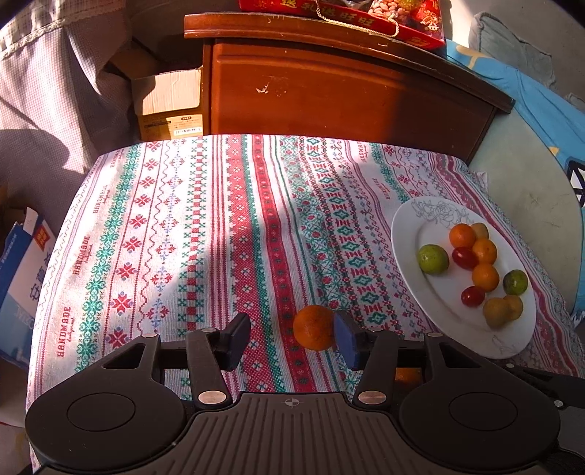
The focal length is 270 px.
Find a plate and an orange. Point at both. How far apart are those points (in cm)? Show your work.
Plate: at (425, 220), depth ≈ 27.3 cm
Orange: at (313, 322), depth ≈ 16.6 cm
Offset in the image plane ≈ 15.3 cm
Depth offset = 27.3 - 16.6 = 10.7 cm
Distance = sqrt(offset in the image plane^2 + depth offset^2) = sqrt(15.3^2 + 10.7^2) = 18.7 cm
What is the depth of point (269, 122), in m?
0.319
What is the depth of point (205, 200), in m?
0.249
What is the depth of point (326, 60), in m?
0.260
